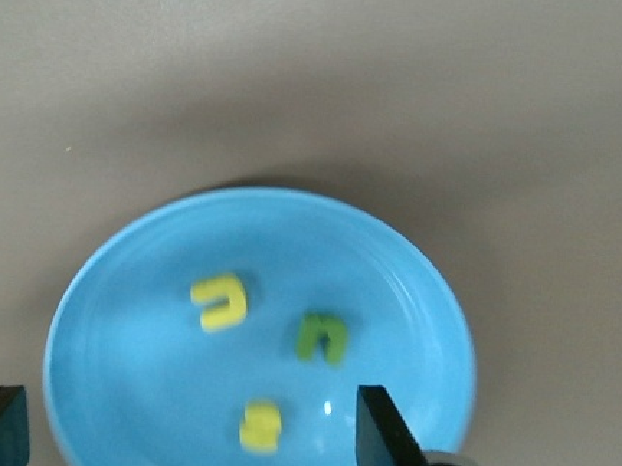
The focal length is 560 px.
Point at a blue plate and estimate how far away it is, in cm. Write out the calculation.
Location: (149, 390)
Edge pixels: (45, 356), (472, 356)
Size in pixels = 472 - 45 = 427 px
True size ≈ 19.2 cm
Depth = focal length × true size / size in pixels = 560 × 19.2 / 427 = 25.2 cm
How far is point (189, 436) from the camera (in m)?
0.284
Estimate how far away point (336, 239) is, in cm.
25.2
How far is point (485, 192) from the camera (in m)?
0.253
